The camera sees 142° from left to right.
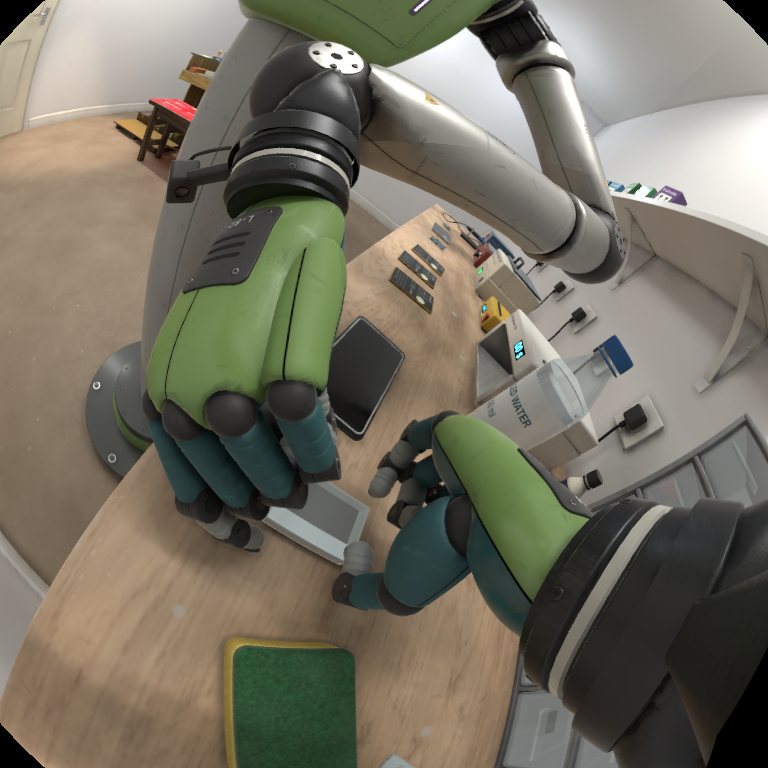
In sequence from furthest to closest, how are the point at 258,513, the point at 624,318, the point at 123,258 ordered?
the point at 123,258 → the point at 624,318 → the point at 258,513

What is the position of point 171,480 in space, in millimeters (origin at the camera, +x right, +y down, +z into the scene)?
(-83, 38, 97)

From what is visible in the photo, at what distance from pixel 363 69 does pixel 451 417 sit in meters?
0.184

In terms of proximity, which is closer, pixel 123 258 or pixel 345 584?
pixel 345 584

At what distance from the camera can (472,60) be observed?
5.697 ft

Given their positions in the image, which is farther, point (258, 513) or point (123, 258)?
point (123, 258)

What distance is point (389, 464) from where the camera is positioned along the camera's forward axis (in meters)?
0.185

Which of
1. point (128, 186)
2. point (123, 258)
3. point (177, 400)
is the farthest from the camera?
point (128, 186)

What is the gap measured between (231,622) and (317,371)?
152 millimetres

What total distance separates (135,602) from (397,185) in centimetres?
352.9

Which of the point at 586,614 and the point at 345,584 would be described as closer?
the point at 586,614

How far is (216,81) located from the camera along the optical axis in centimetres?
20.1

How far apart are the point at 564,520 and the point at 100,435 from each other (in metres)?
1.032

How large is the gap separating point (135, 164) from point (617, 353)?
260.6 cm

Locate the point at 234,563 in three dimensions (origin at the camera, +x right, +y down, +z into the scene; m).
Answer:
(-0.085, 0.102, 0.140)

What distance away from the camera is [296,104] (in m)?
0.089

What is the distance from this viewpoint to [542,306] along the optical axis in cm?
100.8

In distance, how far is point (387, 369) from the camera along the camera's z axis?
0.321 metres

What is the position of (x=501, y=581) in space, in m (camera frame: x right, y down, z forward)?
(0.030, 0.050, 0.063)

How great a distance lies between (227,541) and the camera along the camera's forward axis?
0.381 feet

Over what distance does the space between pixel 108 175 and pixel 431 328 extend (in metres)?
2.233

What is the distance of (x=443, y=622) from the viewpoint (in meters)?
0.194

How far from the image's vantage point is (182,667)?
0.085 meters
